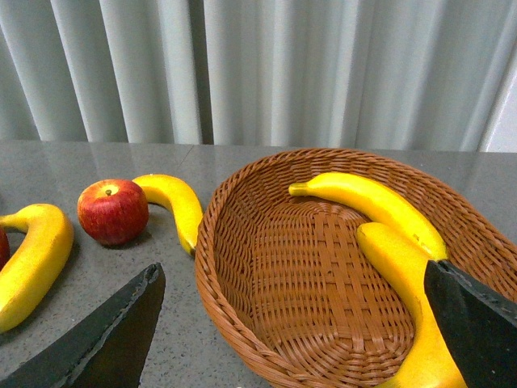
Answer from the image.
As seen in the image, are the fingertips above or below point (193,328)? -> above
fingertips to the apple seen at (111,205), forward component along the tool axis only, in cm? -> 20.3 centimetres
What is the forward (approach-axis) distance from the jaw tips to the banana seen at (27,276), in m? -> 0.125 metres
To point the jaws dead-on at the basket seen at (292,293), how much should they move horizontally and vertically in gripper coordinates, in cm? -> right 2.0 centimetres, down 14.4 centimetres
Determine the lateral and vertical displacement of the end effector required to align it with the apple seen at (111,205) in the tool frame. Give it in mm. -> left 159 millimetres, down 101 millimetres
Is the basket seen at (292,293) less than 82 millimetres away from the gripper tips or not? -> nope
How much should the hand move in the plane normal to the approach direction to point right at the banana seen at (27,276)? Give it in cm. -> left 20.6 centimetres, down 12.5 centimetres
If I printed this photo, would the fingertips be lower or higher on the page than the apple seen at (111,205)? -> lower
